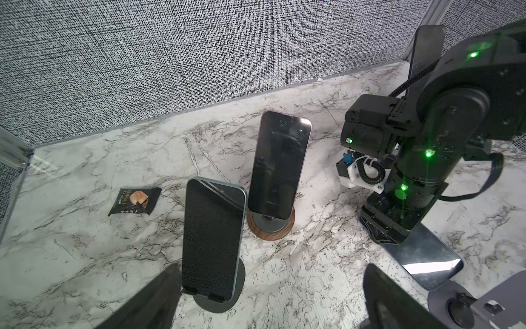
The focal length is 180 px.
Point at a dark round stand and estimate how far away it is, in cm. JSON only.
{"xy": [267, 227], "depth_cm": 33.1}
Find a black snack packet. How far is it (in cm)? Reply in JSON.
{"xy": [136, 200], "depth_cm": 34.1}
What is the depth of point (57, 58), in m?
0.36
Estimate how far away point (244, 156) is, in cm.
42.1
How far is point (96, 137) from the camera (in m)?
0.44
